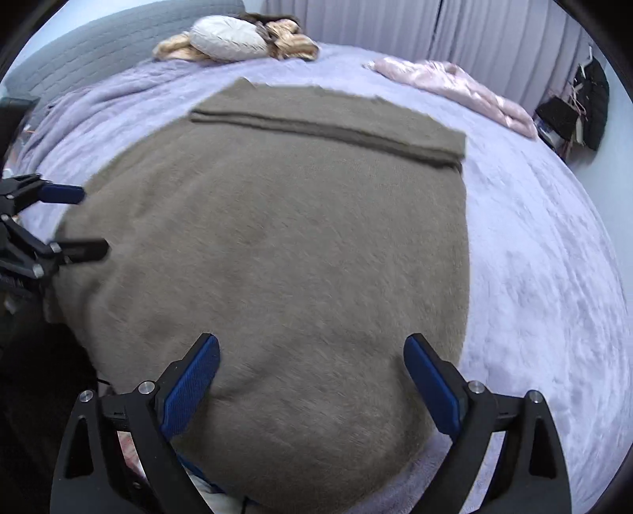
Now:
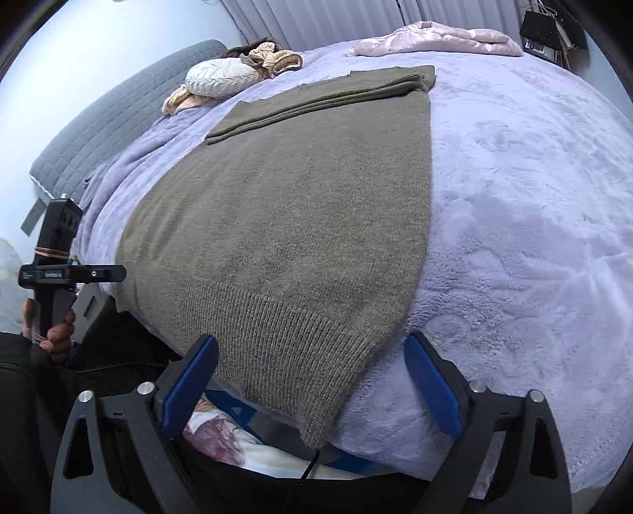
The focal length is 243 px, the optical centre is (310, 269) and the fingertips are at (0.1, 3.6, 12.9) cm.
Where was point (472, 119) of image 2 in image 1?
[503, 244]
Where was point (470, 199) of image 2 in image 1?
[489, 368]
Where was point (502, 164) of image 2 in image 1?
[519, 324]
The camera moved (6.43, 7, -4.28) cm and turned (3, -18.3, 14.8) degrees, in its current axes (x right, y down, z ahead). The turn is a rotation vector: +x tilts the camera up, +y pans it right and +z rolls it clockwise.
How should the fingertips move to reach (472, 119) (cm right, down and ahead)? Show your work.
Same point in image 1: (503, 244)
Lens distortion: large, but it has little effect on this depth
Corrected for the turn = (503, 244) rotated by (-3, 18.3, -14.8) degrees = (656, 169)
Shift in x = 656 - 472 = 184 px
Pixels from centre = 656 - 310 = 346 px
Depth = (focal length · move right - pixels from centre · move ahead) / shift = (243 · 6.43 - 346 · (-4.28)) / 184 = (1562.49 - (-1480.88)) / 184 = 3043.37 / 184 = 16.5 cm
Right of the camera ≈ 16.0 cm
Down from the camera ≈ -14.7 cm
Offset = (right, down, depth) - fingertips = (16.0, -14.7, 16.5) - (0.1, 3.6, 12.9) = (15.9, -18.3, 3.6) cm
Is that point where the fingertips would close? no
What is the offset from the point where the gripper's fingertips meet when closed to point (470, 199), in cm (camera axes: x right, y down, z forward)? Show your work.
Same point in image 1: (489, 368)
Lens distortion: too large to triangulate
Depth by eye ≈ 11.1 cm
Right of the camera ≈ 9.1 cm
Down from the camera ≈ -3.9 cm
Offset = (right, down, depth) - fingertips = (9.1, -3.9, 11.1) - (0.1, 3.6, 12.9) = (9.0, -7.5, -1.8) cm
Is that point where the fingertips would close? no
